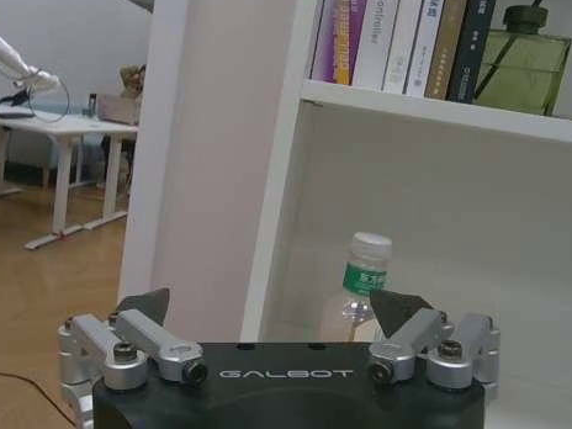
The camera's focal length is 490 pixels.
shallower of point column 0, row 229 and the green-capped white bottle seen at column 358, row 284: the green-capped white bottle seen at column 358, row 284
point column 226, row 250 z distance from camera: 750 millimeters
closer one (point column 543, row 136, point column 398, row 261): point column 543, row 136
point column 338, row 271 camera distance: 721 millimeters
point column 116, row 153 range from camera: 3502 millimeters
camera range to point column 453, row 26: 468 millimeters
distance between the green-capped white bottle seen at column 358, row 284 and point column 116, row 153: 3334 millimeters
